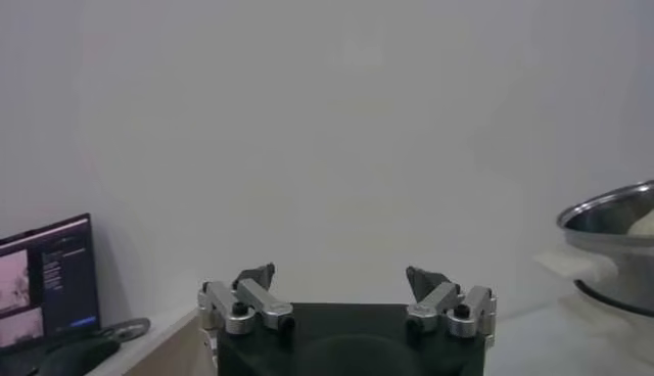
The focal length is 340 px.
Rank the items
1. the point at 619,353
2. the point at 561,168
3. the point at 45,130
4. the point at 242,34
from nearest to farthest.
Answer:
1. the point at 619,353
2. the point at 561,168
3. the point at 242,34
4. the point at 45,130

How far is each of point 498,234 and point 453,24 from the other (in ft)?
1.391

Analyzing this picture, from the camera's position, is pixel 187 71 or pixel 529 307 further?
pixel 187 71

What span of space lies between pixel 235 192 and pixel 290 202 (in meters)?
0.121

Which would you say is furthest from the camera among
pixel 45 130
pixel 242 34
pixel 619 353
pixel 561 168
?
pixel 45 130

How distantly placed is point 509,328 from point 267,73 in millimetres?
683

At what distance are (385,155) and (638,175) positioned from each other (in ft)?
1.546

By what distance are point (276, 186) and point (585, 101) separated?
624 millimetres

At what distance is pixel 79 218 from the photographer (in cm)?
72.6

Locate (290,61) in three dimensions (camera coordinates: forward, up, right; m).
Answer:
(0.693, 0.263, -0.078)

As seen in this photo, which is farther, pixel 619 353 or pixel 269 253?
pixel 269 253

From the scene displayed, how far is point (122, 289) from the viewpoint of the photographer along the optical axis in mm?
745

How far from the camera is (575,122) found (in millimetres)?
639

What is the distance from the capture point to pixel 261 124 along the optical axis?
0.703m

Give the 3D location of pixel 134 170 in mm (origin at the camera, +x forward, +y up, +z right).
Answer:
(735, 42, -428)

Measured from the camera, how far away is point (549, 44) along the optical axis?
642 mm

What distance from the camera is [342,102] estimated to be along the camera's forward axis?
68.4cm

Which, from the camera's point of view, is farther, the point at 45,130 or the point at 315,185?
the point at 45,130

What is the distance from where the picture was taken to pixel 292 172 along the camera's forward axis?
698 millimetres

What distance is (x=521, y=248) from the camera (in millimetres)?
655

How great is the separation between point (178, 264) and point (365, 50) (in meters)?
0.600

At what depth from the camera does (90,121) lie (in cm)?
74.3

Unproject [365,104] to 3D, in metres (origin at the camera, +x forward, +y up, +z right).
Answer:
(0.680, 0.171, 0.074)
